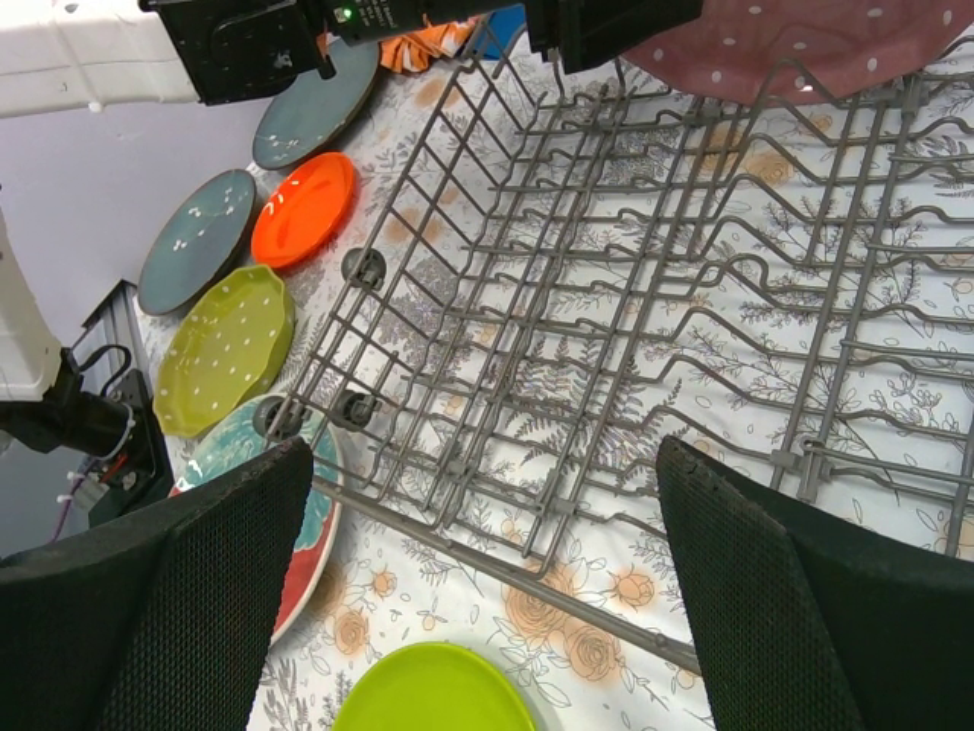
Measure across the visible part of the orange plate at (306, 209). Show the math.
Real size ≈ 14.7 cm
Edge pixels: (258, 263), (349, 161)
Apparent size = √((349 - 258)² + (263 - 161)²) = 137 px
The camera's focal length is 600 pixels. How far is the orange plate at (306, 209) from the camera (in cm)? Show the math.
Distance = focal length × real size / apparent size = 600 × 14.7 / 137 = 64.4 cm
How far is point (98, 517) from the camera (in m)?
0.631
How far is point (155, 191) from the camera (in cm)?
82.2
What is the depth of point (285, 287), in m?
0.587
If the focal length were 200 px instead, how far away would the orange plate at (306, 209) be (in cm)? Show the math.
Distance = focal length × real size / apparent size = 200 × 14.7 / 137 = 21.5 cm
